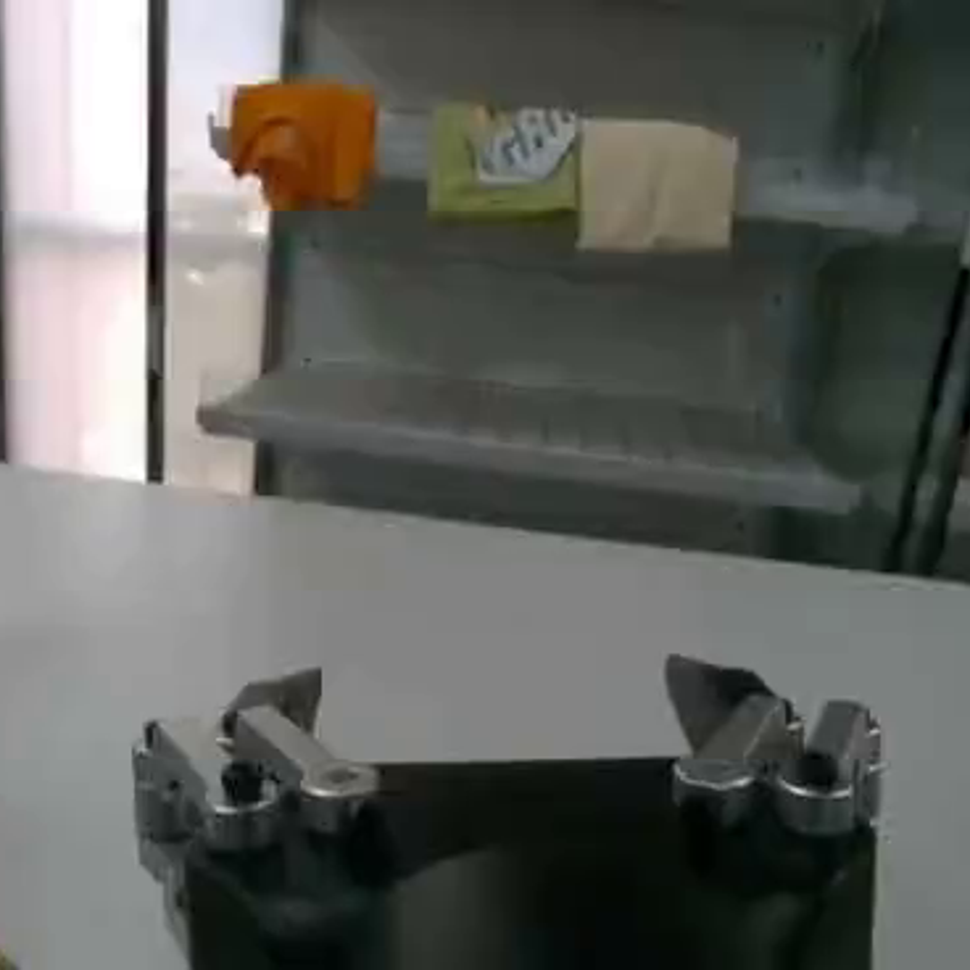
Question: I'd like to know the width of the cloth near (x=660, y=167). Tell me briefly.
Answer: Just about 18.5 cm.

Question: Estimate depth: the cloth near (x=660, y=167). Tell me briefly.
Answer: Its depth is about 107.5 cm.

